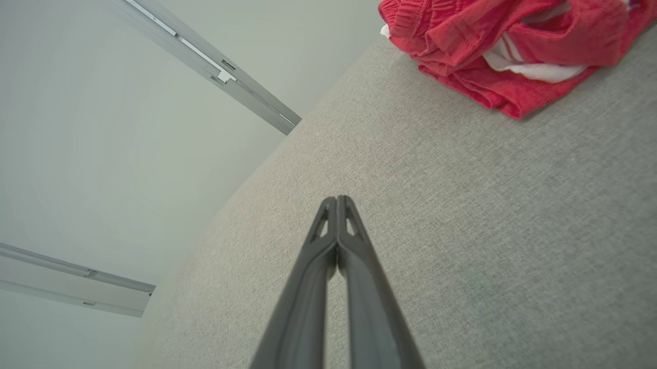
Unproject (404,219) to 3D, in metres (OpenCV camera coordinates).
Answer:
(0.055, 0.026, 0.180)

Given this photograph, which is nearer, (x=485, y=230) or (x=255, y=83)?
(x=485, y=230)

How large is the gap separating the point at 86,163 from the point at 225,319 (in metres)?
0.628

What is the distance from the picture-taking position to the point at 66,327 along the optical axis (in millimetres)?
784

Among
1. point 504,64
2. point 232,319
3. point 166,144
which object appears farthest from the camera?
point 166,144

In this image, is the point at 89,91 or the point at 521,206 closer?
the point at 521,206

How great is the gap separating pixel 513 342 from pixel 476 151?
109 millimetres

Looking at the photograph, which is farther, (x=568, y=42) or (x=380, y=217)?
(x=380, y=217)

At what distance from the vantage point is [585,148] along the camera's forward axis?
125 millimetres

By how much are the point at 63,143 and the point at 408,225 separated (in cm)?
80.0

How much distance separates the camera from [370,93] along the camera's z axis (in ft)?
0.942

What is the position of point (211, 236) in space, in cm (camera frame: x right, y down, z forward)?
(-20.3, 9.4, 44.3)

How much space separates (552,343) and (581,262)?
0.126 feet

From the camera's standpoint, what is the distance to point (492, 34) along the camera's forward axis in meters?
0.142

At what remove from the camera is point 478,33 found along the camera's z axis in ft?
0.462

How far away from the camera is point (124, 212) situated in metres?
0.718

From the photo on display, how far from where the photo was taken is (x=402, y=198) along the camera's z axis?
18.9cm

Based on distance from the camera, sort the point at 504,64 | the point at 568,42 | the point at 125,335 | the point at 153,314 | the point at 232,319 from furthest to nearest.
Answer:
1. the point at 125,335
2. the point at 153,314
3. the point at 232,319
4. the point at 504,64
5. the point at 568,42

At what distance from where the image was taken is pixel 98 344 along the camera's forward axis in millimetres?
818

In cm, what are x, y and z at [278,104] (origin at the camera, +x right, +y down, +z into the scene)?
(-11.5, -18.9, 60.3)

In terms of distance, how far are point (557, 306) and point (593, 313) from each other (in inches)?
0.49

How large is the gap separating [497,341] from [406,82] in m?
0.220

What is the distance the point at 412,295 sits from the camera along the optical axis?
15.3 cm
